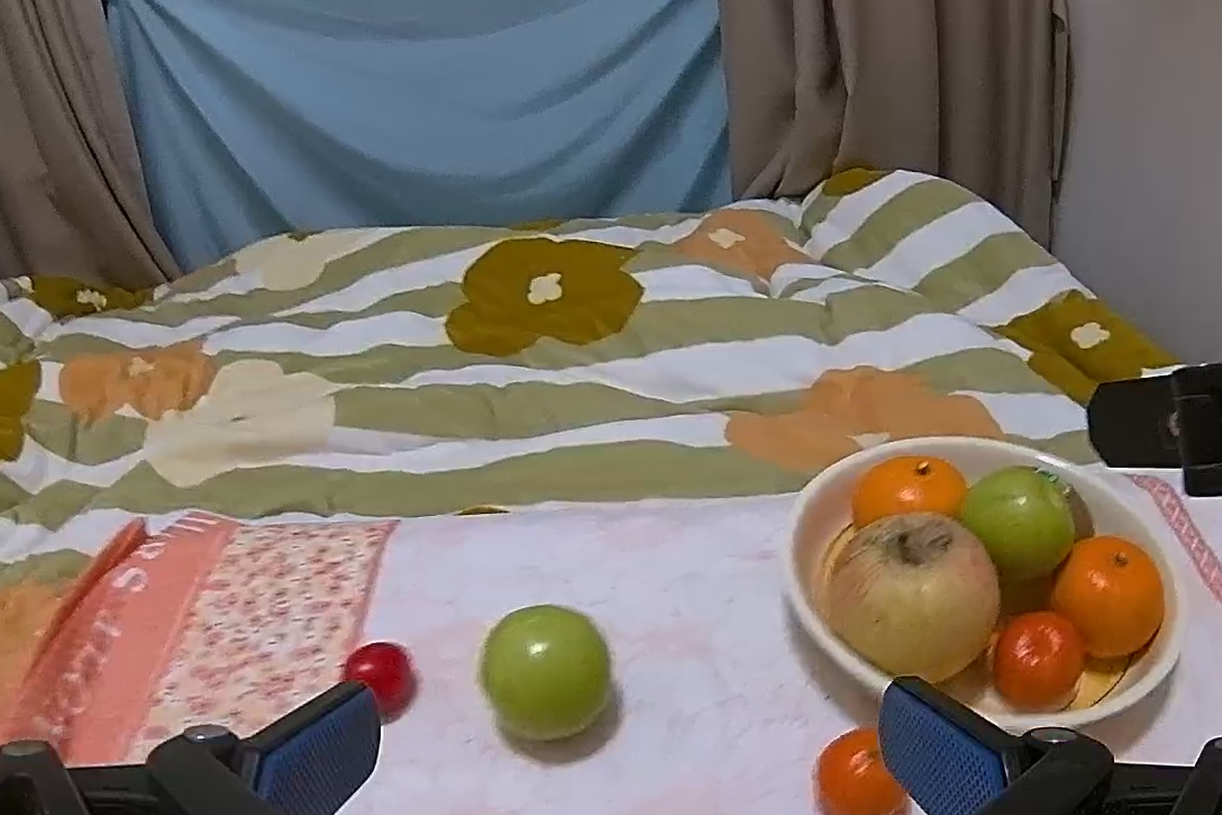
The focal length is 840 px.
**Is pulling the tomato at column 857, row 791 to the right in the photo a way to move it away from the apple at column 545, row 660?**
yes

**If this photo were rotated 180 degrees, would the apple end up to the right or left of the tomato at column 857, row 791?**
right

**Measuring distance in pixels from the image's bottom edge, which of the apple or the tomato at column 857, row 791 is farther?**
the apple

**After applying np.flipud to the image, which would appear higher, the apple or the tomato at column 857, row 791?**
the tomato

